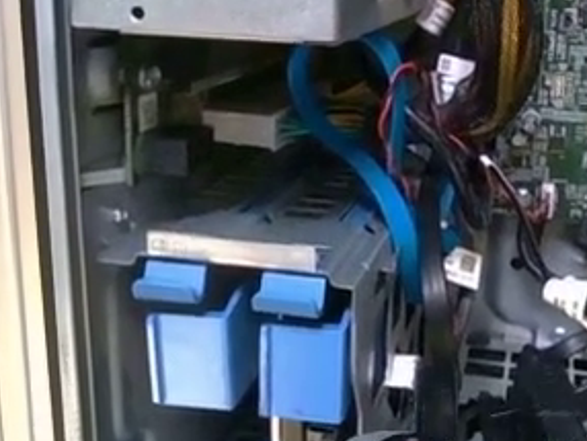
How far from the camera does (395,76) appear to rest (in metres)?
0.223

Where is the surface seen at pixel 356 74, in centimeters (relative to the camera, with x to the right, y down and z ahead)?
(2.1, -4.8, 26.6)

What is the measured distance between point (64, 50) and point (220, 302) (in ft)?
0.238

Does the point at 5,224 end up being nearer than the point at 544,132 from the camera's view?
No

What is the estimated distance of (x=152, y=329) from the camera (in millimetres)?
217

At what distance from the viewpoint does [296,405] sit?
213mm

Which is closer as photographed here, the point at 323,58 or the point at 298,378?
the point at 298,378

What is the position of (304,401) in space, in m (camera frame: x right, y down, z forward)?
(0.004, 0.045, 0.212)

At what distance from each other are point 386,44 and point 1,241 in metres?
0.264

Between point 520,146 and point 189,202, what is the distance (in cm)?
13.8

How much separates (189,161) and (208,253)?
2.8 centimetres

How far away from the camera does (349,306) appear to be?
0.210 meters

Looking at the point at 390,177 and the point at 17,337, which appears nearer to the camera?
the point at 390,177

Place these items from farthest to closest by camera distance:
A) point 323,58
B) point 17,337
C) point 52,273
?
point 17,337 → point 323,58 → point 52,273

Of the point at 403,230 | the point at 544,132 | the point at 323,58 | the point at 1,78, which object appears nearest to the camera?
the point at 403,230

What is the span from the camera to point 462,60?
10.57 inches

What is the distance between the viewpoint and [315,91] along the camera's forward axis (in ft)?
0.848

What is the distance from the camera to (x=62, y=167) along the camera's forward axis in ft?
0.645

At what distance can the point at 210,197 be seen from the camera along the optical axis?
240 millimetres

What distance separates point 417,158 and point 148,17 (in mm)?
97

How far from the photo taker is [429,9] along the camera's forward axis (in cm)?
29.1

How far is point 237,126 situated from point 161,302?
6.1cm

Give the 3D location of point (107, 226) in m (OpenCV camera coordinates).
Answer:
(-0.048, 0.001, 0.223)
